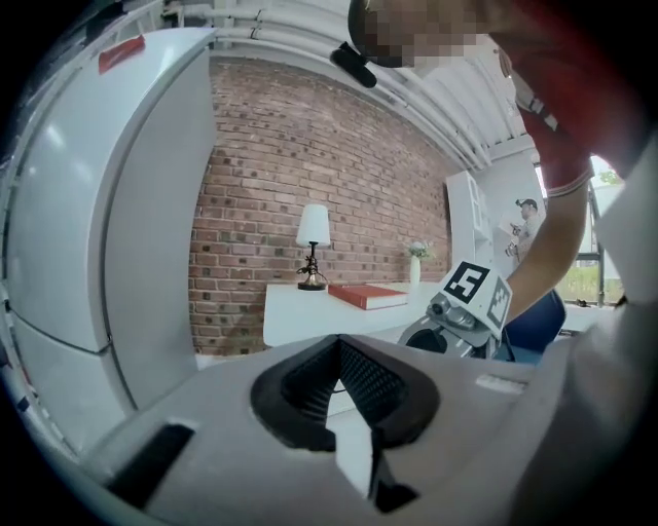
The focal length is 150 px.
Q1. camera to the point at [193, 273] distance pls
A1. 60.3 centimeters

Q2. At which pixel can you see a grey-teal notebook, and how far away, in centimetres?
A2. No grey-teal notebook in this image

